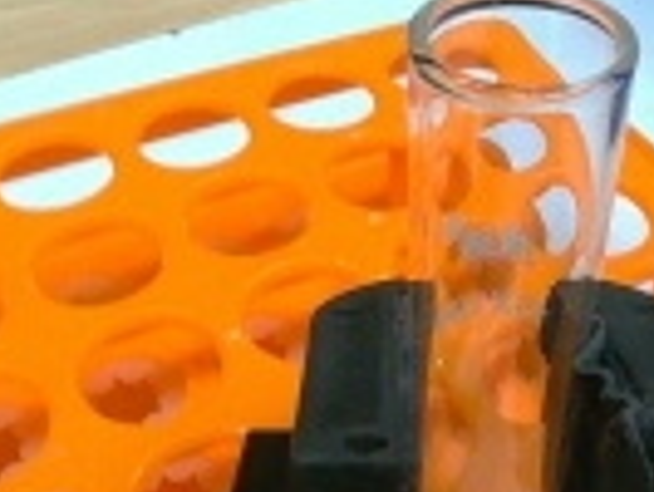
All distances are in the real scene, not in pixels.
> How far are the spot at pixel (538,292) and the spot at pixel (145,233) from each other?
9.1 cm.
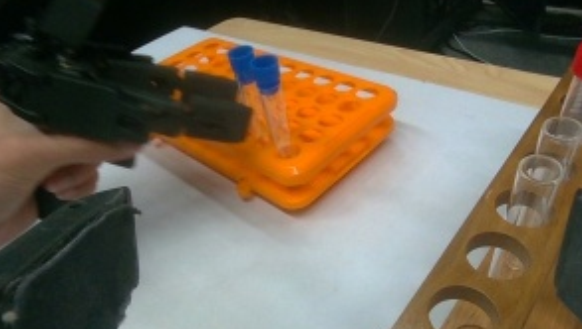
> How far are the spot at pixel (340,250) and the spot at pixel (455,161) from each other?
12.2 cm.
